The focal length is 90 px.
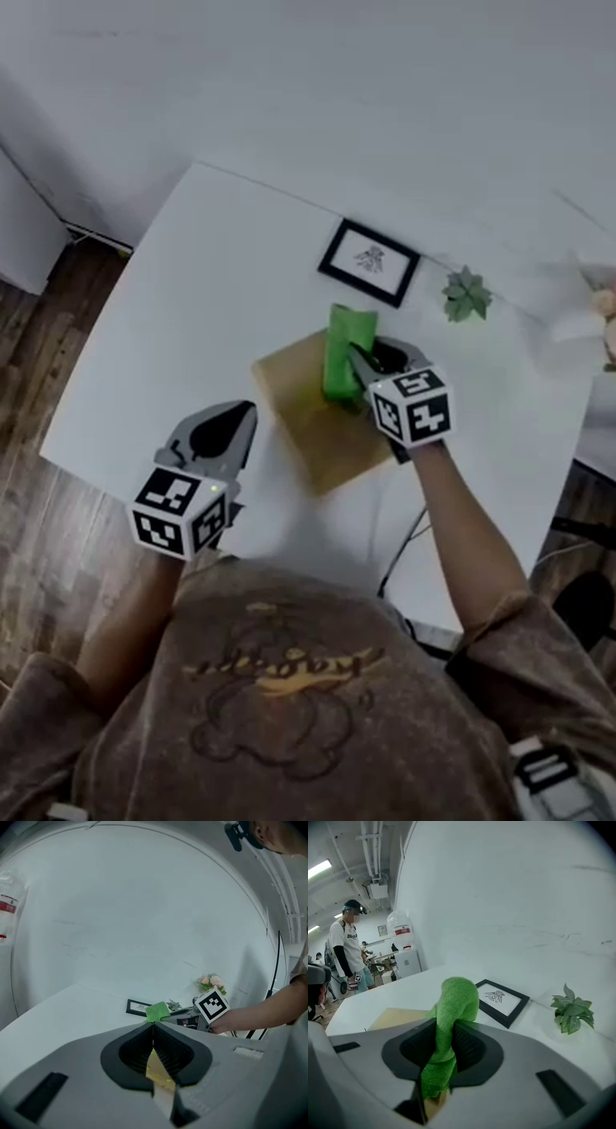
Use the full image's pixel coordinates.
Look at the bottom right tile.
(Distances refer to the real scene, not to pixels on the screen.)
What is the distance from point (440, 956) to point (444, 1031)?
0.534 metres

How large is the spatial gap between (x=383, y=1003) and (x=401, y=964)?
3.041ft

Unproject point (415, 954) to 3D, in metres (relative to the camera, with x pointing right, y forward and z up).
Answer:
(-0.591, 1.053, 0.261)

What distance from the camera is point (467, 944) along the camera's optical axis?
13.95 inches

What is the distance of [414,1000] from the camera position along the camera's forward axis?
25.7cm

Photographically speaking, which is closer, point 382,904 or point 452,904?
point 452,904

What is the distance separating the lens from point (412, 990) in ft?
1.021

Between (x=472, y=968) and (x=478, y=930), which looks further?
(x=472, y=968)

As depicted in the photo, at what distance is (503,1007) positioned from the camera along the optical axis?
204 mm

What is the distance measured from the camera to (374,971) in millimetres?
2105

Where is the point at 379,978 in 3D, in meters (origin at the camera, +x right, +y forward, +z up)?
(-3.043, 2.559, -0.137)

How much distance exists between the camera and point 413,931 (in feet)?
3.186

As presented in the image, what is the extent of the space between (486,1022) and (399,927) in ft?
4.109

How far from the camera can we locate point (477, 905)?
0.251 metres

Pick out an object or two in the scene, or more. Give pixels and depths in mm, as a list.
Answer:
- green cloth (454, 998): 101 mm

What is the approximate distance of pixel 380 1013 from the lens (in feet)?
0.641

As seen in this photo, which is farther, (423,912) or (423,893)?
(423,912)

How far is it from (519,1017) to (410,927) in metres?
1.308
